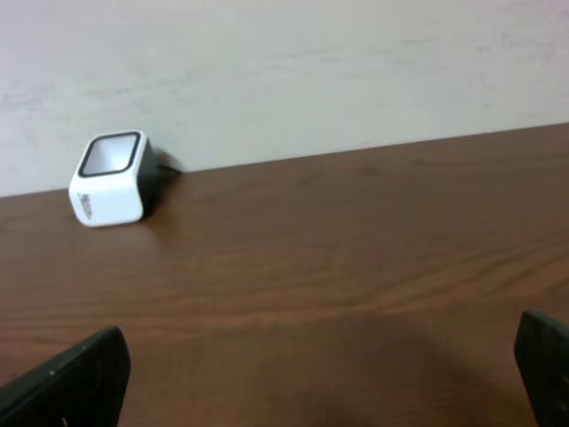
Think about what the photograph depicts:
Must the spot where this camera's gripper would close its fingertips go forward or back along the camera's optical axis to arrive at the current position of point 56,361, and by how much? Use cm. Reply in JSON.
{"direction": "back", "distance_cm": 1.9}

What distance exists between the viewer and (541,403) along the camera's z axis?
8.0 cm

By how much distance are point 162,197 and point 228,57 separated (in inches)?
8.61

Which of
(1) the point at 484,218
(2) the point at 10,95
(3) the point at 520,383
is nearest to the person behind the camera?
(3) the point at 520,383

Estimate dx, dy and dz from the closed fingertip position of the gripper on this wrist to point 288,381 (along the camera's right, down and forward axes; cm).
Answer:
(-0.3, 8.6, 18.1)

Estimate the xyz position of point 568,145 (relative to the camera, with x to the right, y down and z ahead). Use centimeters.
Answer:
(40.3, -9.7, 51.4)

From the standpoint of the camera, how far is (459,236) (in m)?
0.38

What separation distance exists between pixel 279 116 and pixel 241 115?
5.7 centimetres

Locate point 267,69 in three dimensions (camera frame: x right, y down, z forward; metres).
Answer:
(-0.024, -0.206, 0.551)

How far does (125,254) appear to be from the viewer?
450 mm

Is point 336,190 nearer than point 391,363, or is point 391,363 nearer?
point 391,363

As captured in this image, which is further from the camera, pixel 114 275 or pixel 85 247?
pixel 85 247

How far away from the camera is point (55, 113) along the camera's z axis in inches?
23.16

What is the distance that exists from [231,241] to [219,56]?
27.3 centimetres

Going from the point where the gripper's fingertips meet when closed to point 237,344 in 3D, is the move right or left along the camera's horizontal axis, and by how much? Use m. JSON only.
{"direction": "left", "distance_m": 0.044}

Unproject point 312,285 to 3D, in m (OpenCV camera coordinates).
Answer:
(0.026, 0.067, 0.357)

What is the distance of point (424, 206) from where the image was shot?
1.440 feet

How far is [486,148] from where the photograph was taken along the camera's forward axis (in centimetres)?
54.2

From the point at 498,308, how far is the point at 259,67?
43.4 cm

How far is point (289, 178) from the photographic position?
55.7 centimetres

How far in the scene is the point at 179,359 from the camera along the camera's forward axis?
1.013ft

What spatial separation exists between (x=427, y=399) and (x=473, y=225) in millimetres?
212

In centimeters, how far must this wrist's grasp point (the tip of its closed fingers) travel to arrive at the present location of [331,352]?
21.0

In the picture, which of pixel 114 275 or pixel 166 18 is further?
pixel 166 18

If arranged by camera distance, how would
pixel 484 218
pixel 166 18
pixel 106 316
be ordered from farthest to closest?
pixel 166 18
pixel 484 218
pixel 106 316

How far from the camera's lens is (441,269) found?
1.134 feet

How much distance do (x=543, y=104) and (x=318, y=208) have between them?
0.41m
